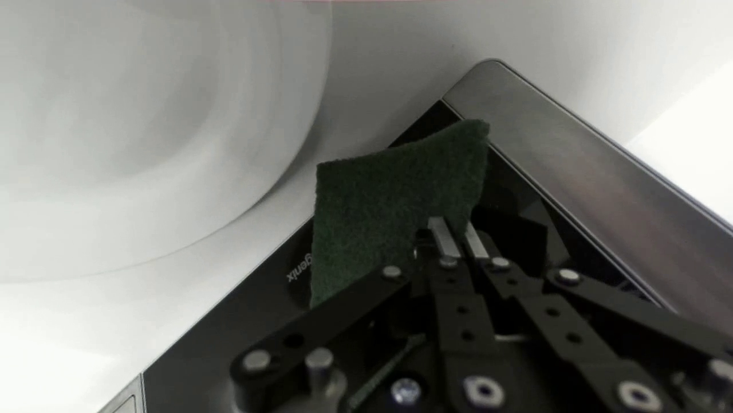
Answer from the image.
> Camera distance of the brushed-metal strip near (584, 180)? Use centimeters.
18.5
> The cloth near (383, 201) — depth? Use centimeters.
18.3
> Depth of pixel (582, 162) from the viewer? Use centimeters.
18.8
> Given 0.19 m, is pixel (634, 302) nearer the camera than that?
Yes.
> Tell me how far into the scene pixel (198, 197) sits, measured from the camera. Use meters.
0.222
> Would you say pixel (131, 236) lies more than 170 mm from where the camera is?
Yes.
